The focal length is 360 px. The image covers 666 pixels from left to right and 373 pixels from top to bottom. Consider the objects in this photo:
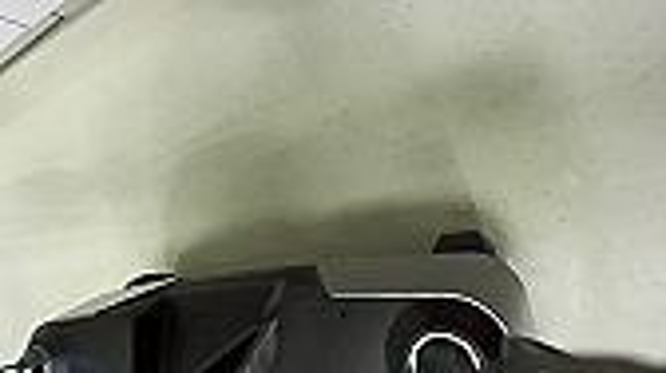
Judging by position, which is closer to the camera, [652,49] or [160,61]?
[652,49]

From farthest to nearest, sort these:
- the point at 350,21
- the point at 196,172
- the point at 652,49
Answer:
the point at 196,172
the point at 350,21
the point at 652,49

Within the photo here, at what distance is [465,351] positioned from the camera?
0.27 metres

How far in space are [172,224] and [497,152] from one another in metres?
0.65

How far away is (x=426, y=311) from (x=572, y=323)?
12.83 inches

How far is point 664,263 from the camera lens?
0.45 m

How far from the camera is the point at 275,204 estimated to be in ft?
2.21

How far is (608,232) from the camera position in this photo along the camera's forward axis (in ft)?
1.56

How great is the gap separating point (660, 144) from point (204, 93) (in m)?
0.76

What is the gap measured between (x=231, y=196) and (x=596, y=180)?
1.977 feet

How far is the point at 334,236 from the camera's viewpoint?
0.62 meters

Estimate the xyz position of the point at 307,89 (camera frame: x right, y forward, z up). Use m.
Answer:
(-0.046, 0.656, 0.177)

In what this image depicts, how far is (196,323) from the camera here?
1.470 feet

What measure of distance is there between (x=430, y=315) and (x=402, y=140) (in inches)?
13.76

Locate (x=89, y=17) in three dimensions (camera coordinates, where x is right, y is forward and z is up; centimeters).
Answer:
(-60.7, 89.4, 42.1)

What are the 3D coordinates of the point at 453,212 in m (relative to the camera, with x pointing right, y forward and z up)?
(0.187, 0.550, -0.040)

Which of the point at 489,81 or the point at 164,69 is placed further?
the point at 164,69

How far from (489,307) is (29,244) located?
3.787 feet

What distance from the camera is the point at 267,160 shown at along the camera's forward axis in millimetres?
684

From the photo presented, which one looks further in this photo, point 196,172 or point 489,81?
point 196,172

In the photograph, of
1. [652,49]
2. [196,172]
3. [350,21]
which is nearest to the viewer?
[652,49]

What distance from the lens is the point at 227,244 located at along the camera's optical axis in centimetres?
71.3

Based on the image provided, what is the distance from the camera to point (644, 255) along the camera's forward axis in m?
0.46
